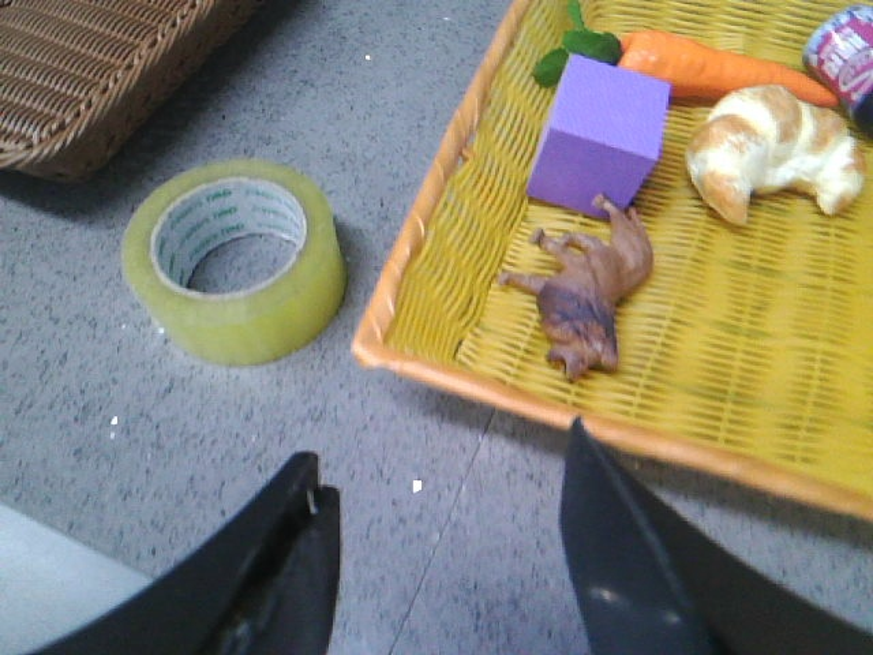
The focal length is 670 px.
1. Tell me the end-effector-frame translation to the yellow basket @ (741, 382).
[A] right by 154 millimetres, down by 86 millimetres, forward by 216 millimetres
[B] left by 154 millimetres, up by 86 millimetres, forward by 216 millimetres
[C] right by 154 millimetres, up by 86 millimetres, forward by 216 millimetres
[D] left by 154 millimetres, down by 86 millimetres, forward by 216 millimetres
A
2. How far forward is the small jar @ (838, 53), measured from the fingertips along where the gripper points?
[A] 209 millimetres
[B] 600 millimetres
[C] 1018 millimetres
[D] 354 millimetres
D
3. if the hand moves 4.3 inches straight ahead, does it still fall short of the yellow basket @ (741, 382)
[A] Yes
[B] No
A
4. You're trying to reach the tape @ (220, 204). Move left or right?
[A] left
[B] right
A
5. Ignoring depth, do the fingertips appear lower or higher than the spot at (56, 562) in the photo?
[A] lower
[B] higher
B
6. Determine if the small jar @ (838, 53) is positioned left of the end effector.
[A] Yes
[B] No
B
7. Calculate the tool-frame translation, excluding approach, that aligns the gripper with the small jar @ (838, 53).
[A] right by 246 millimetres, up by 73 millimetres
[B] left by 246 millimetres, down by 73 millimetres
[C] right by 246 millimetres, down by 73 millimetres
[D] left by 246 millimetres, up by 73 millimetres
A
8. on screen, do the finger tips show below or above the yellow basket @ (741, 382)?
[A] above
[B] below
B
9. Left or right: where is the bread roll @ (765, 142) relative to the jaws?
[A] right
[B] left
A
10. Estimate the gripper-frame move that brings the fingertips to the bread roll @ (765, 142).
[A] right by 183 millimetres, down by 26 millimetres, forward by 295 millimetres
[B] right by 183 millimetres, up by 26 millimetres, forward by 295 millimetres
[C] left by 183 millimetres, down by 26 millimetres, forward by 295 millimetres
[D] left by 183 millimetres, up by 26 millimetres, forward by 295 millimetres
B
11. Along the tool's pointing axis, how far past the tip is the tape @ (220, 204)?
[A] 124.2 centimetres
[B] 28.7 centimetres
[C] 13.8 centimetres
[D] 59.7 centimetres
B
